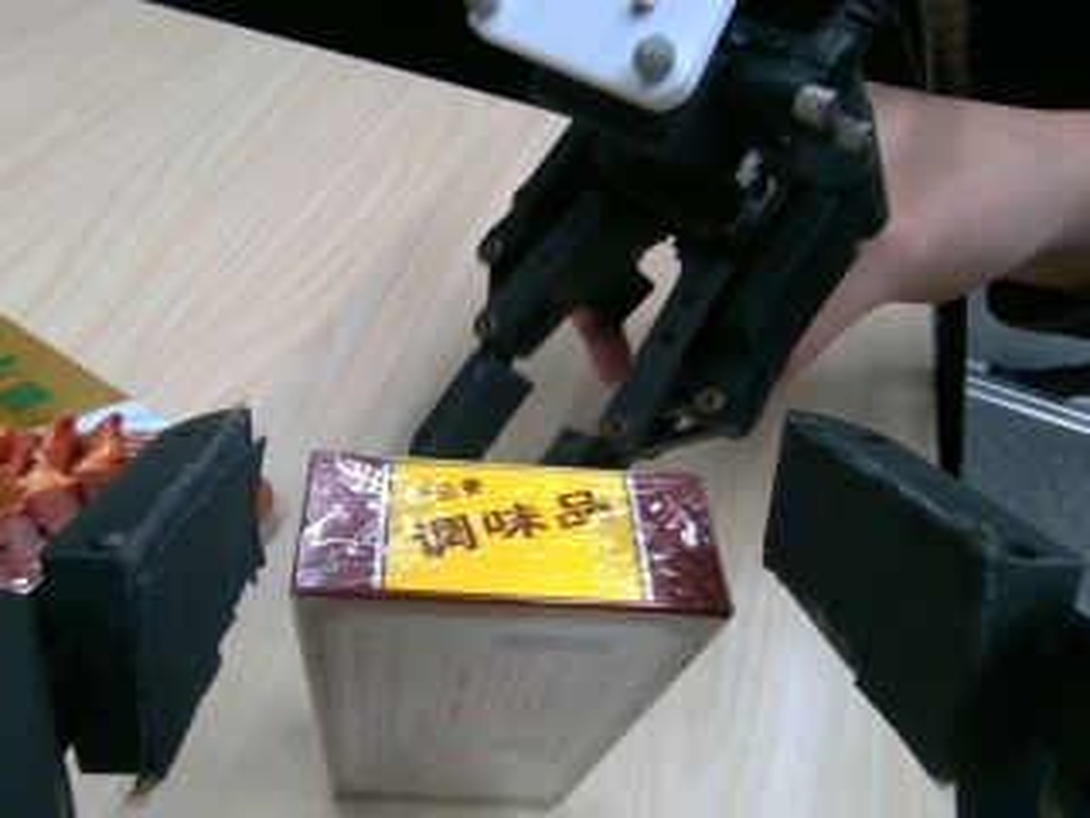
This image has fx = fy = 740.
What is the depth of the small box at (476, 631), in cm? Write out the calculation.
Physical span ≈ 6.1 cm
Endpoints: (298, 622), (706, 644)
Span in the image = sqrt((706 - 298)^2 + (644 - 622)^2) = 409 px
Depth = focal length * physical span / span in the image = 740 * 6.1 / 409 = 11.0 cm
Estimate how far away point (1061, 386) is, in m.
1.15
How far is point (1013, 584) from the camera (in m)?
0.06
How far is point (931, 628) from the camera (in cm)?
7.0
